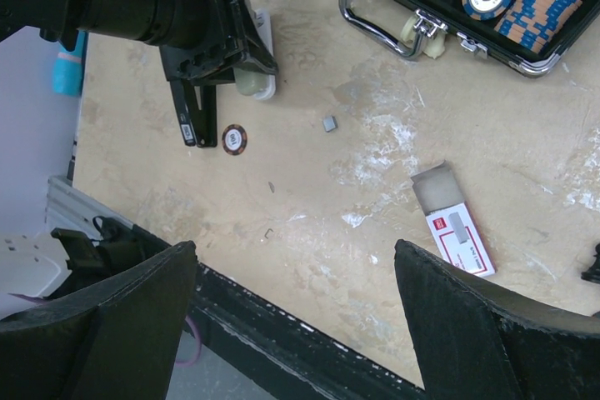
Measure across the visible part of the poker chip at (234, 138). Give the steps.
Physical size ≈ 3.9 cm
Edge pixels: (234, 124), (234, 155)
Size in pixels = 155 − 124 = 31 px
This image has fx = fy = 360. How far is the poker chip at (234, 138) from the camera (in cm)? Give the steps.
Depth = focal length × physical size ÷ size in pixels = 360 × 3.9 ÷ 31 = 45.3 cm
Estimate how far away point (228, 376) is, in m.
0.496
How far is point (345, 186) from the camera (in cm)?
39.6
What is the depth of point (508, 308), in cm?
7.9
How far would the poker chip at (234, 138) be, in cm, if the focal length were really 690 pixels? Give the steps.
Depth = focal length × physical size ÷ size in pixels = 690 × 3.9 ÷ 31 = 86.8 cm
